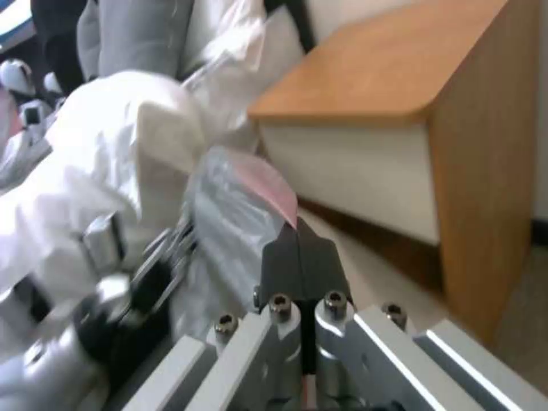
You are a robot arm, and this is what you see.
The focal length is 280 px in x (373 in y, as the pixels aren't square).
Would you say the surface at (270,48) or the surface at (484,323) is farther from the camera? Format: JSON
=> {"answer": "surface at (270,48)"}
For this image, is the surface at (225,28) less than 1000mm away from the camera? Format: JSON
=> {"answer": true}
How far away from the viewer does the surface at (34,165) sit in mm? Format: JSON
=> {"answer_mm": 565}
